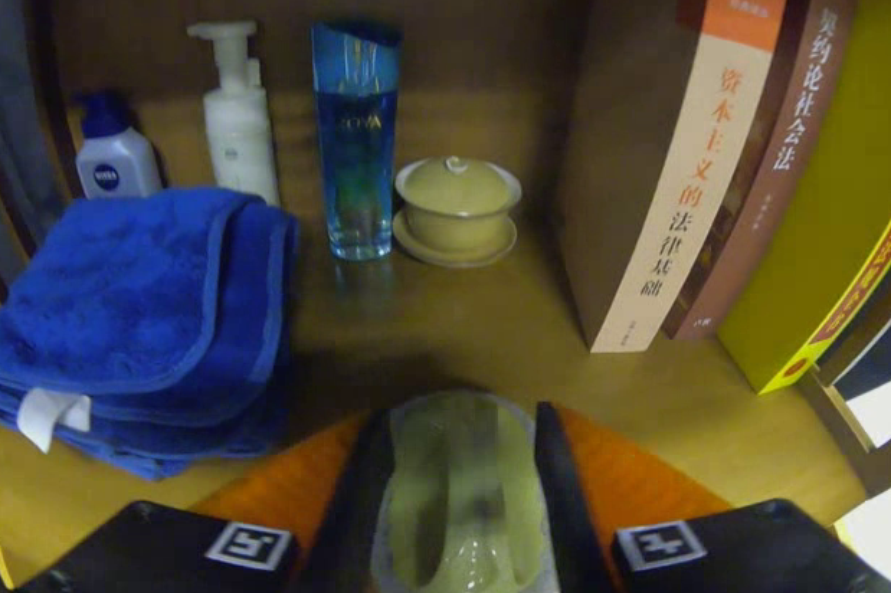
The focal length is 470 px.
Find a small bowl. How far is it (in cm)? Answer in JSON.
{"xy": [459, 193], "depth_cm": 32.7}
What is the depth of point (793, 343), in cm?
23.5
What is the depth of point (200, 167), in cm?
35.7
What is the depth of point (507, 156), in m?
0.405
